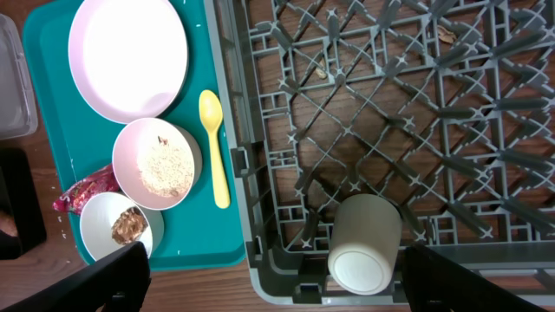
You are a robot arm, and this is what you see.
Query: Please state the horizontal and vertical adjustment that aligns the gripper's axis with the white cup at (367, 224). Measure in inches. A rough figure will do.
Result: 3in right, 4in down
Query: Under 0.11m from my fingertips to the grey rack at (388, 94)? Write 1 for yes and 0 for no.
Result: 0
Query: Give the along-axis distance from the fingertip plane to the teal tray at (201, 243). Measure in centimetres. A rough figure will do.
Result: 25cm
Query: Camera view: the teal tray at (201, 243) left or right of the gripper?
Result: left
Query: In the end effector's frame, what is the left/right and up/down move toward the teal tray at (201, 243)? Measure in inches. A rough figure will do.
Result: 4in left, 9in down
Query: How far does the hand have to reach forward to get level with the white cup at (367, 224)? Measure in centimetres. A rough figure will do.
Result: 15cm
